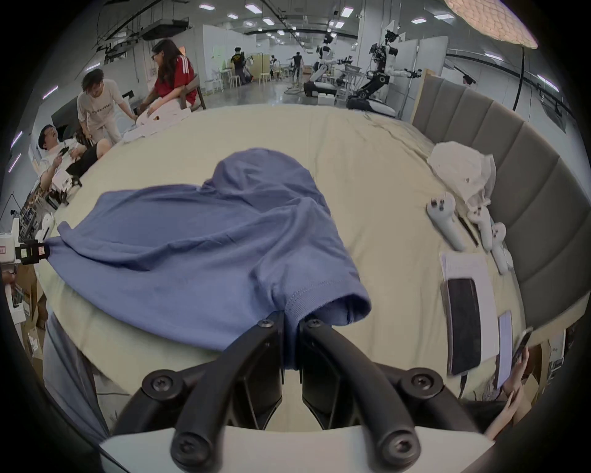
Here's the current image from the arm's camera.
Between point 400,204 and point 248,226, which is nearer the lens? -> point 248,226
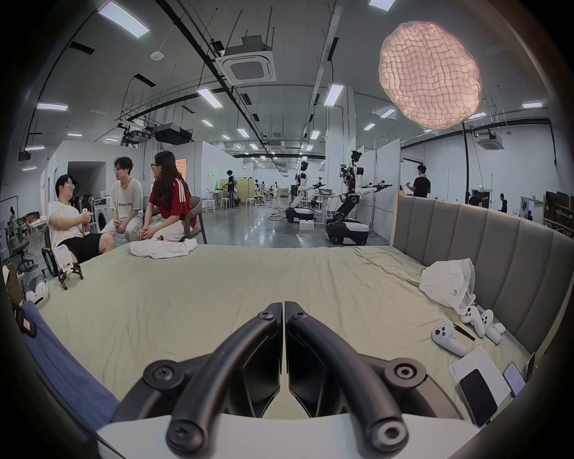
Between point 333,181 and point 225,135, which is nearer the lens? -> point 333,181
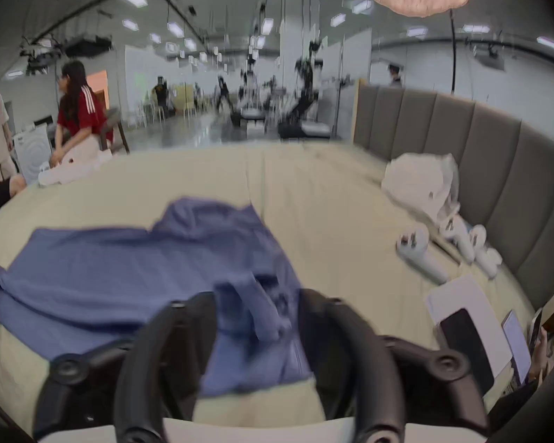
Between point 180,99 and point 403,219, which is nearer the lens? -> point 403,219
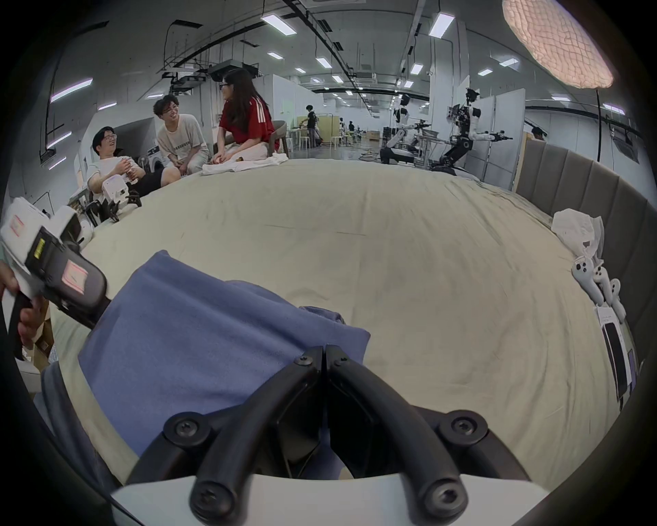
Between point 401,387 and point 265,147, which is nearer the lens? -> point 401,387
